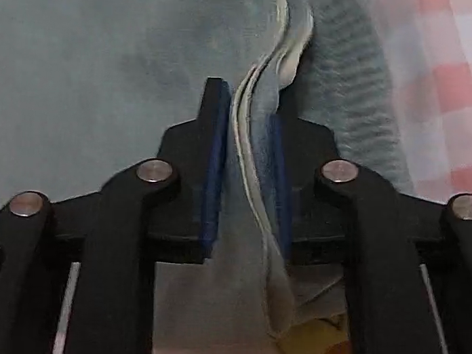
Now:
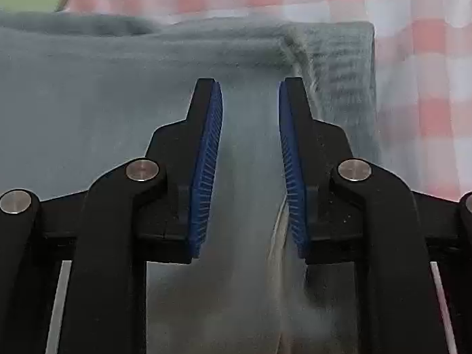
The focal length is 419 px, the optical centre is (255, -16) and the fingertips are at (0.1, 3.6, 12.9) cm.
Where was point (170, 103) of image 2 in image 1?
[151, 10]
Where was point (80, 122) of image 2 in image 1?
[64, 48]
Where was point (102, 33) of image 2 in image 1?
out of view
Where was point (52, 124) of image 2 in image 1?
[39, 56]
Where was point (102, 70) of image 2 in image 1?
out of view
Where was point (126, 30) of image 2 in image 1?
out of view
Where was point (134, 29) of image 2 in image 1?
out of view
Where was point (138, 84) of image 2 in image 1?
[120, 0]
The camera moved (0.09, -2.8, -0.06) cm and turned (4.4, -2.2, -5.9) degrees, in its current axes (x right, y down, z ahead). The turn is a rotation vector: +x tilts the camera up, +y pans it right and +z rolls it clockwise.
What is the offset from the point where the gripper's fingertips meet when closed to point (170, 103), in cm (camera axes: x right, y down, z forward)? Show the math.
Match in image 1: (151, 10)
Lens distortion: small
With the camera's turn undone = (151, 10) rotated by (-4.4, 2.2, 5.9) degrees = (164, 32)
Shift in y = 32 - 103 = -71 px
Pixels from centre = 32 - (-16) = 48 px
Depth = (focal length × move down - pixels from centre × move ahead) / shift = (419 × (-2.8) - 48 × (-0.06)) / (-71) = (-1173.2 - (-2.88)) / (-71) = -1170.32 / (-71) = 16.5 cm
Right of the camera ≈ -3.5 cm
Down from the camera ≈ 4.9 cm
Offset = (right, down, depth) - fingertips = (-3.5, 4.9, 16.5) - (0.1, 3.6, 12.9) = (-3.6, 1.3, 3.6) cm
Between the fingers? no
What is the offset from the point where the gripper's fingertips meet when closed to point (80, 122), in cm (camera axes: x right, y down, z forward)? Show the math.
Match in image 1: (64, 48)
Lens distortion: too large to triangulate
Depth by eye ≈ 16.0 cm
Right of the camera ≈ -7.4 cm
Down from the camera ≈ 5.9 cm
Offset = (right, down, depth) - fingertips = (-7.4, 5.9, 16.0) - (0.1, 3.6, 12.9) = (-7.5, 2.3, 3.1) cm
Between the fingers? no
